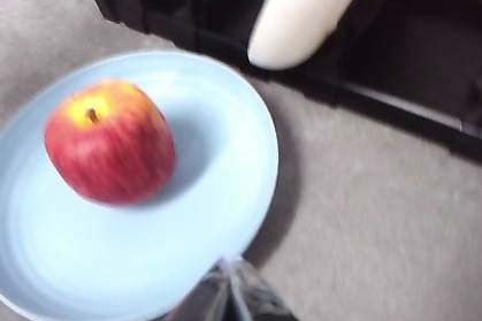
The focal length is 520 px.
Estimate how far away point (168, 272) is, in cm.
29.9
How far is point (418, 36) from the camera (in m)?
0.35
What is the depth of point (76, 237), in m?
0.33
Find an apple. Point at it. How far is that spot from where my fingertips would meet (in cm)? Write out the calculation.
Where the fingertips would meet: at (229, 274), depth ≈ 13.4 cm
Apple: at (109, 144), depth ≈ 27.9 cm
Ahead = object depth - fingertip depth = 27.9 - 13.4 = 14.5 cm
Right of the fingertips ≈ -6.4 cm
Down from the fingertips ≈ -4.2 cm
Total distance = √(ahead² + right² + down²) = √(14.5² + (-6.4)² + (-4.2)²) = 16.4 cm
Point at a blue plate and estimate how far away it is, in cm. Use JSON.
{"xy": [76, 262], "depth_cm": 31.6}
